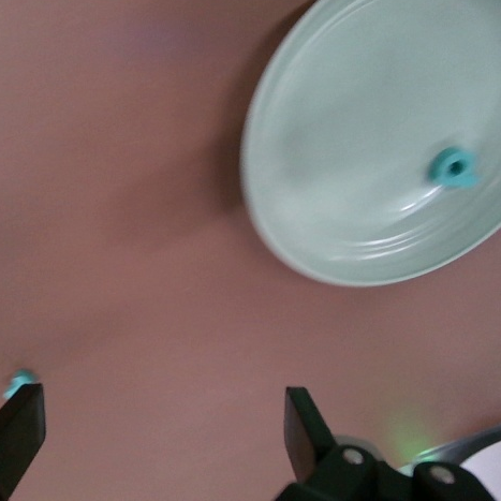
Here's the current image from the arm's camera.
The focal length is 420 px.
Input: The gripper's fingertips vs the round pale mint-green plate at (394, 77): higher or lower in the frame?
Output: lower
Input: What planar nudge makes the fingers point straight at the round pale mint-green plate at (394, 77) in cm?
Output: right by 12.5cm, up by 14.6cm
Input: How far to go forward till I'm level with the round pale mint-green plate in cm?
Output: 8.7cm
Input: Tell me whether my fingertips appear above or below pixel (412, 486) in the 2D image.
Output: above
